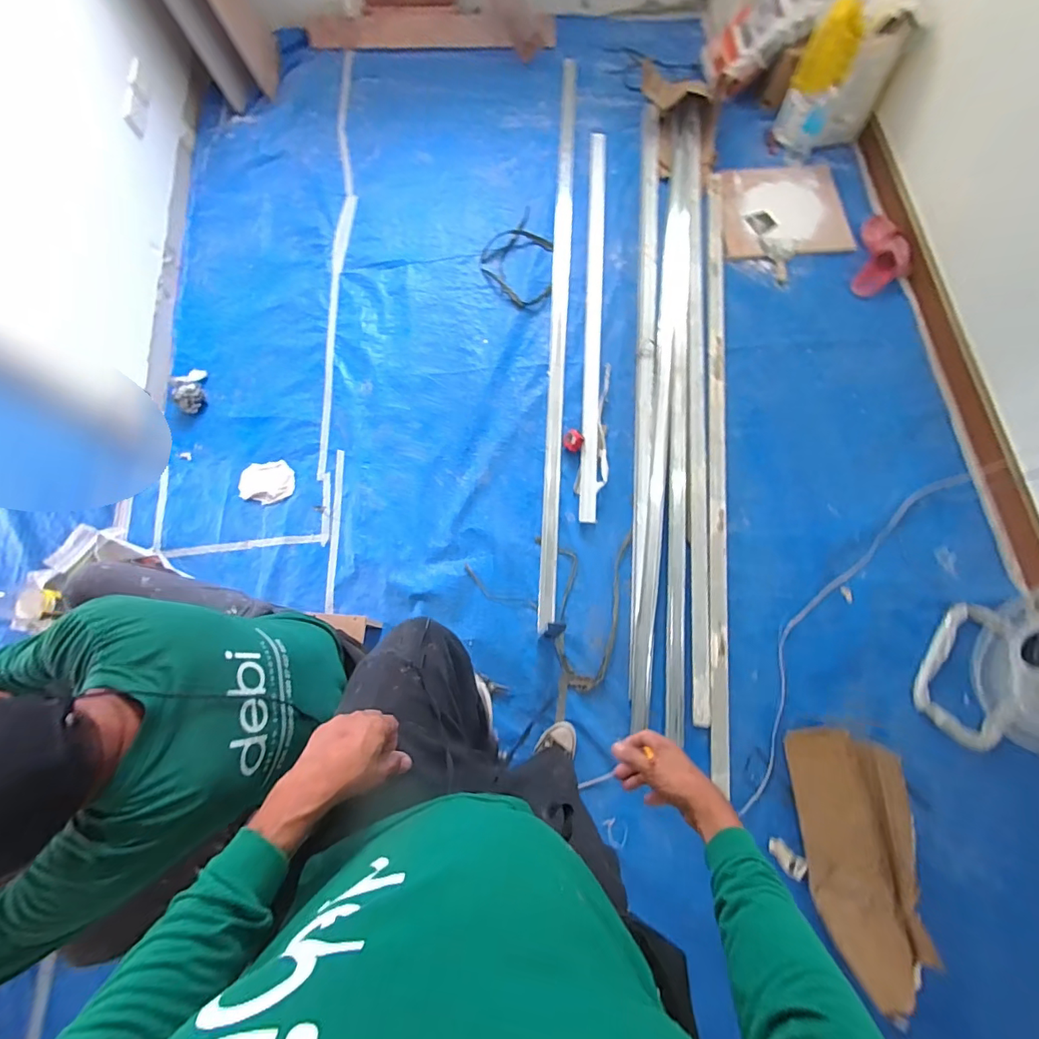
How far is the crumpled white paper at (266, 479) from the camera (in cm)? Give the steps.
Endpoints: (238, 482), (295, 482)
True span ≈ 18.7 cm
Span in the image = 295 - 238 = 57 px
Focal length ≈ 470 px
Depth = focal length · true span / span in the image = 470 · 18.7 / 57 = 154.2 cm
